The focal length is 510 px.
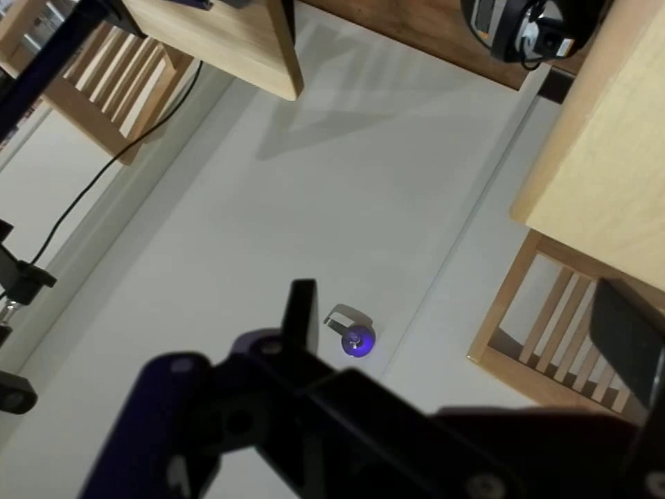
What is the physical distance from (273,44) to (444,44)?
4.089 feet

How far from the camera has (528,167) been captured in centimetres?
151.4

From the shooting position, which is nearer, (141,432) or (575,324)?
(141,432)

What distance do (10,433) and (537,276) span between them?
1.571 meters

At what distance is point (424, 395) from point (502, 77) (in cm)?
100.7

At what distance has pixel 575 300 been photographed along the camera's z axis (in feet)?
4.398

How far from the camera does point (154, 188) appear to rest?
170.4cm

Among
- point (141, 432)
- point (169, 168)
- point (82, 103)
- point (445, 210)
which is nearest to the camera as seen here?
point (141, 432)

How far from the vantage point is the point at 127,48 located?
4.501ft

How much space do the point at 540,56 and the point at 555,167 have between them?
2.398 feet

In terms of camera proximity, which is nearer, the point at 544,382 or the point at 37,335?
the point at 544,382

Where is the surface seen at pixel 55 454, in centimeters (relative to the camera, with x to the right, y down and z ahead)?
(-77.9, 57.8, 148.4)

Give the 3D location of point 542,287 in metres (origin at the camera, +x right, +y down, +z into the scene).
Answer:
(0.592, 0.108, 1.395)

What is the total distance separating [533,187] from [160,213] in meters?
1.361

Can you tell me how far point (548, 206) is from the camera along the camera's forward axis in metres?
0.570

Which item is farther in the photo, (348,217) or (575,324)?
(348,217)

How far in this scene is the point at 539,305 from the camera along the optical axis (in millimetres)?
1382

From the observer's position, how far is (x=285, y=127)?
1680mm

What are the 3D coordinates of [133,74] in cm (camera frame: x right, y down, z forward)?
(-54.0, -47.7, 142.1)

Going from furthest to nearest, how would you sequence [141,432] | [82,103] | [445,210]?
[445,210] → [82,103] → [141,432]

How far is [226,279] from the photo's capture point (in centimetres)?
157.6

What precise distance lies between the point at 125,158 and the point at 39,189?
0.317m

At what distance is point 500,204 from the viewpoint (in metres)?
1.492
